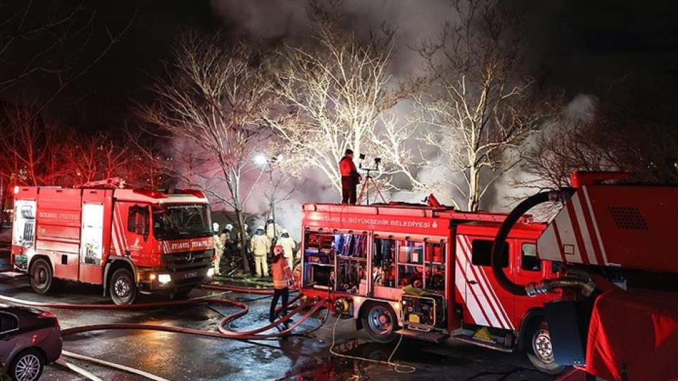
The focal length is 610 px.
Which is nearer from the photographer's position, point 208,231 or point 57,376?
point 57,376

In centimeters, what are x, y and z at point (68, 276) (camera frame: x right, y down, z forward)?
(-734, 232, 1642)

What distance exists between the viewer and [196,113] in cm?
2037

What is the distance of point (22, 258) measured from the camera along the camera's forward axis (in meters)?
17.5

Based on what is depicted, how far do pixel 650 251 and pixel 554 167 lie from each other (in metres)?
13.0

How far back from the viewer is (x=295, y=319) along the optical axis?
13.9 metres

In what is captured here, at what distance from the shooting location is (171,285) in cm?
1485

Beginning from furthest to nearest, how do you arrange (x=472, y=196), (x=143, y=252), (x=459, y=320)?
(x=472, y=196), (x=143, y=252), (x=459, y=320)

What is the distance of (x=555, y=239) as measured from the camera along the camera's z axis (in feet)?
15.6

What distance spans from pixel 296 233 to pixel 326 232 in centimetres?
1441

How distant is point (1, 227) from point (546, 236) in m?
35.7

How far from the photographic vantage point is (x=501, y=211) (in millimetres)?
24331

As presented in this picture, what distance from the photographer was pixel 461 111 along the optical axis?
18742mm

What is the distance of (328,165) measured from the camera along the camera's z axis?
73.0ft

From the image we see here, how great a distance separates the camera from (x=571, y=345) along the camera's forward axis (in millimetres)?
4339

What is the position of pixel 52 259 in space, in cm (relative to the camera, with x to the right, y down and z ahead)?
(-796, 191, 1679)

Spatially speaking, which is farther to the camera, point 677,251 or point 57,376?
point 57,376

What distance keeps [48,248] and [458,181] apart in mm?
14843

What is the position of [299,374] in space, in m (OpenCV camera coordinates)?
(-0.62, 2.88, 9.63)

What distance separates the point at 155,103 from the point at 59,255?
24.7 feet

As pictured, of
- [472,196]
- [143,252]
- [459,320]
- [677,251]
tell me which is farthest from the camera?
[472,196]

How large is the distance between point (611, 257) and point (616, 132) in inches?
516
